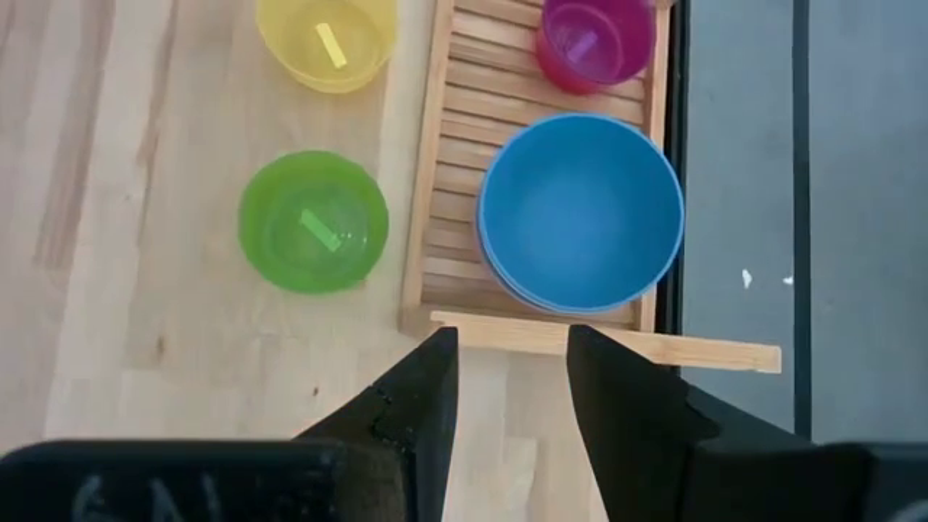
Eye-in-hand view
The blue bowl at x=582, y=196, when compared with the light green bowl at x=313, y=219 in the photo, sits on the right.
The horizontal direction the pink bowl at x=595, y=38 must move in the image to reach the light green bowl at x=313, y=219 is left.
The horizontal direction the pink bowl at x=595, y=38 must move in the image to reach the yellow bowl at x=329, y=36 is left.
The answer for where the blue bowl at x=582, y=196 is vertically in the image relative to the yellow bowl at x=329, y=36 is down.
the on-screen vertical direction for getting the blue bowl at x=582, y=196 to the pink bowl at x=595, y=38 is up
